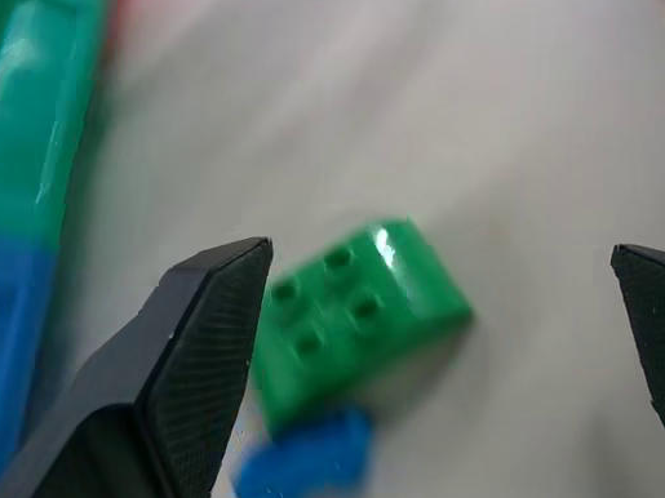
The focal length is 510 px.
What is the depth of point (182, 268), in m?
0.077
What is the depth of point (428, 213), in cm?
14.9
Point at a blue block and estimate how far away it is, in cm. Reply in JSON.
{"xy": [319, 457], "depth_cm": 12.3}
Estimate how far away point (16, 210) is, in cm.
16.5
